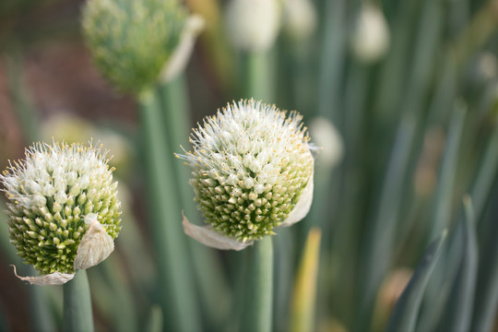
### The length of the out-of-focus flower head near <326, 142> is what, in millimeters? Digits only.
35

